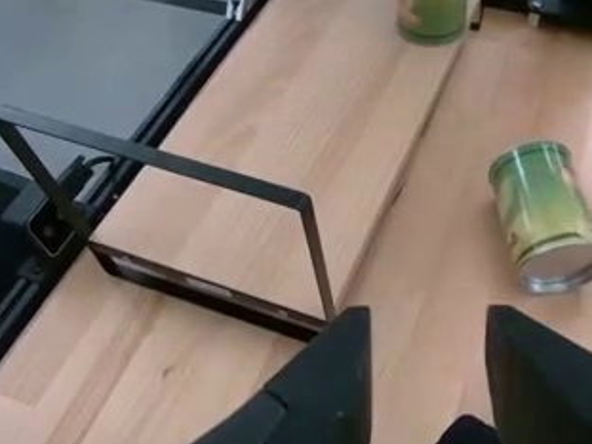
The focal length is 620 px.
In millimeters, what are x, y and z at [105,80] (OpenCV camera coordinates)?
(-555, -417, 1922)

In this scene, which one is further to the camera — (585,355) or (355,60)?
(355,60)

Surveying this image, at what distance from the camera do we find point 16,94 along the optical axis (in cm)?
193.5

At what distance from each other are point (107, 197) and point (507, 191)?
0.34 meters

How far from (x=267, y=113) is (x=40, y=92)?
5.209ft

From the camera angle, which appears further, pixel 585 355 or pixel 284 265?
pixel 284 265

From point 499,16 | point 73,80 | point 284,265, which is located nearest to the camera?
point 284,265

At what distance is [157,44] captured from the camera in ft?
6.57

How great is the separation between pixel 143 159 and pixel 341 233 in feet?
0.55

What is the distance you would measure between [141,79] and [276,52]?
4.632 feet

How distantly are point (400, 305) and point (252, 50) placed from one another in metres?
0.29

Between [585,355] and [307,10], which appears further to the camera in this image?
[307,10]

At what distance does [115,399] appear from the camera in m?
0.45

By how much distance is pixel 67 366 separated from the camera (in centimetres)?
47.3

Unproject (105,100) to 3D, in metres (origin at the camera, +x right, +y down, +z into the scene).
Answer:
(-0.540, -0.350, 1.869)

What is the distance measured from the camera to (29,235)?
49.3 cm

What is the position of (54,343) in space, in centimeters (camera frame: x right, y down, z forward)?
(-17.9, 9.2, 48.6)

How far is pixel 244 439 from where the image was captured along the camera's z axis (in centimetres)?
6.2

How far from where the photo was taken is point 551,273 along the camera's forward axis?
0.43m

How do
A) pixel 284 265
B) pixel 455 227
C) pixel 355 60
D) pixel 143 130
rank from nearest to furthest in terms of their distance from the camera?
pixel 284 265
pixel 455 227
pixel 355 60
pixel 143 130

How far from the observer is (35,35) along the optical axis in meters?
2.10

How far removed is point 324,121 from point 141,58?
5.180ft

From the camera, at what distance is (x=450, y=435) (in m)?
0.31
